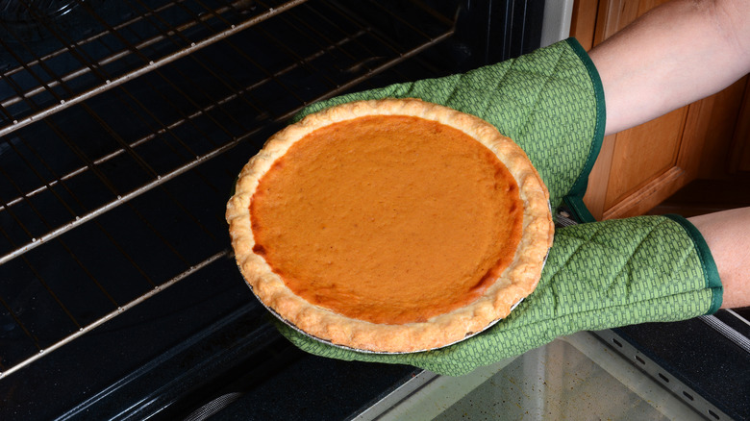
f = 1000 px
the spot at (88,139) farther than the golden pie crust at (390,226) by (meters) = 0.301
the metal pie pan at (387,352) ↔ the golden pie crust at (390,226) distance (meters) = 0.113
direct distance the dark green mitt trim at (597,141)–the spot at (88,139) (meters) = 0.537
